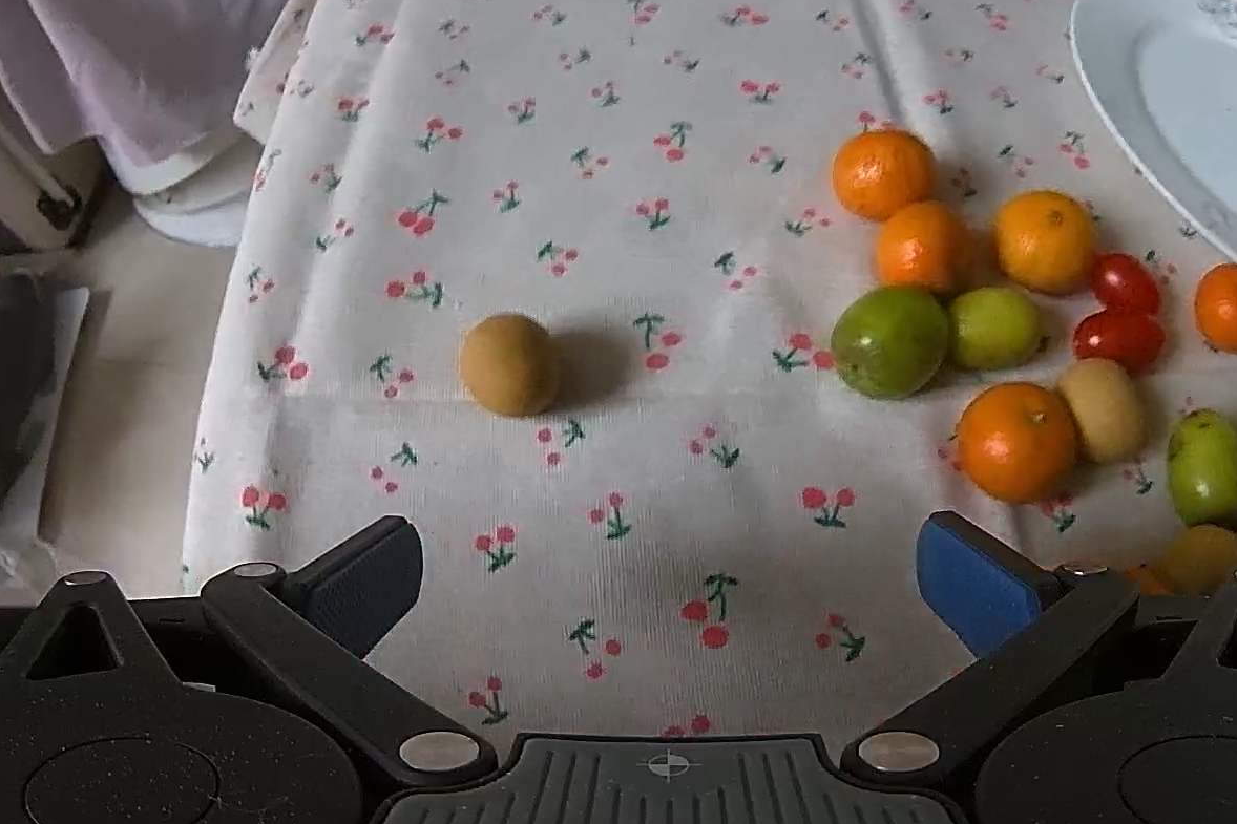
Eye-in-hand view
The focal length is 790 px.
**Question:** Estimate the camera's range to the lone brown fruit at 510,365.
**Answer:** 19.3 cm

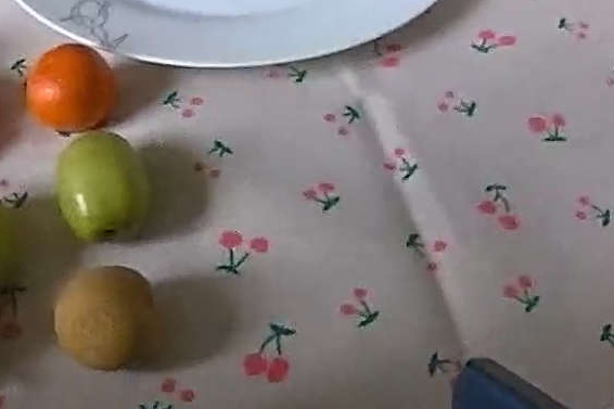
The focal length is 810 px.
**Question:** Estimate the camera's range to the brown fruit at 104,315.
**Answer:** 20.1 cm

